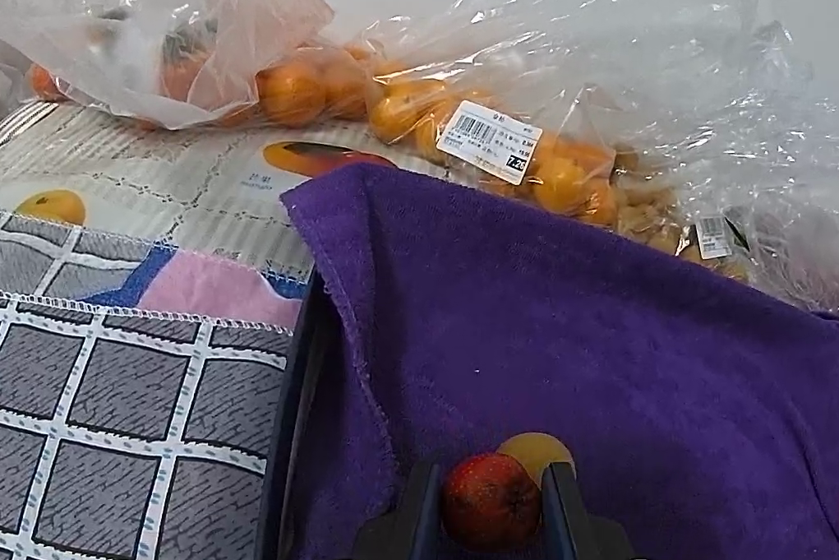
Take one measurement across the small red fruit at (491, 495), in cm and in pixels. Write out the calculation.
True size ≈ 2.4 cm
Endpoints: (491, 453), (491, 551)
Apparent size = 551 - 453 = 98 px
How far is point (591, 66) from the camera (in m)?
0.279
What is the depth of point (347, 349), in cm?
13.8
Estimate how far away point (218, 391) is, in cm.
14.1
